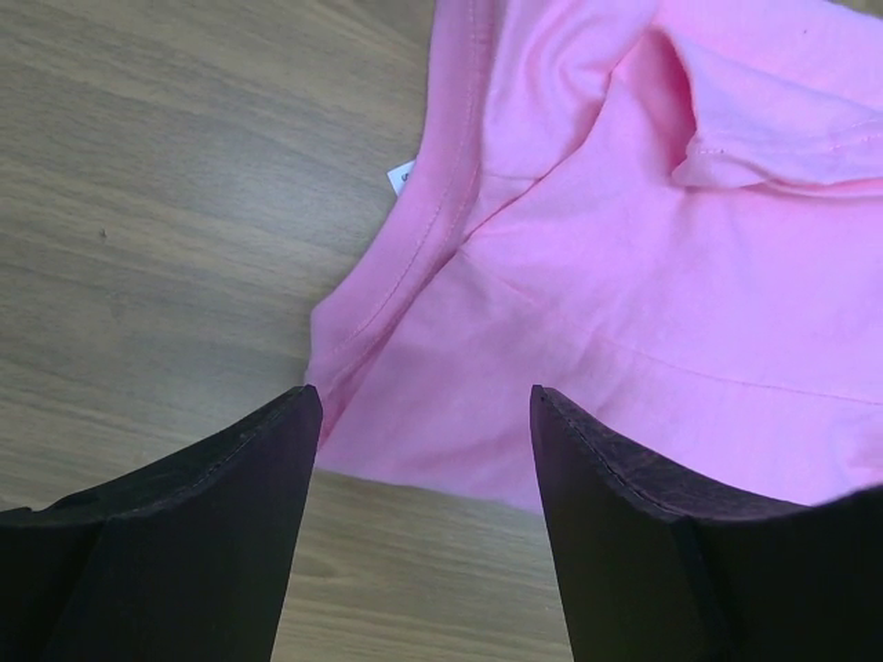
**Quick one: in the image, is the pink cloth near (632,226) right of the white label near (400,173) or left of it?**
right

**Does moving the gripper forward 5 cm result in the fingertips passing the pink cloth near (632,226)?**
no

